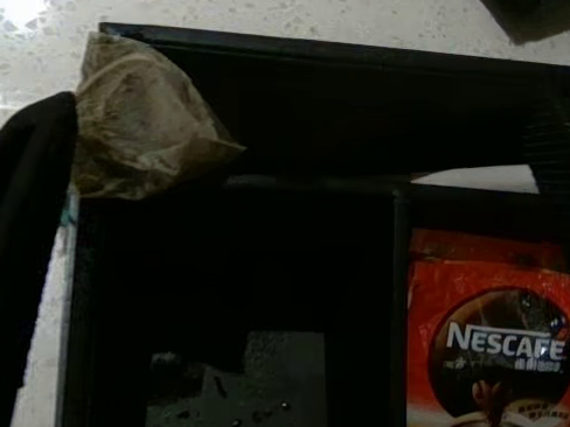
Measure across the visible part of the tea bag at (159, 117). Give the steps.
Actual span ≈ 3.3 cm
Edges: (157, 194), (161, 52)
Span in the image = √((161 − 157)² + (194 − 52)²) = 142 px
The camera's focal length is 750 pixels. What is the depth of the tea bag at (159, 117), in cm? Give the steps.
Depth = focal length × actual span ÷ span in the image = 750 × 3.3 ÷ 142 = 17.4 cm
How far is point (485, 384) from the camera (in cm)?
21.9
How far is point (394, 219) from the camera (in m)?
0.19
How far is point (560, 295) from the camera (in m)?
0.22
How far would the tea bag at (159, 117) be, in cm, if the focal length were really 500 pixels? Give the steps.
Depth = focal length × actual span ÷ span in the image = 500 × 3.3 ÷ 142 = 11.6 cm
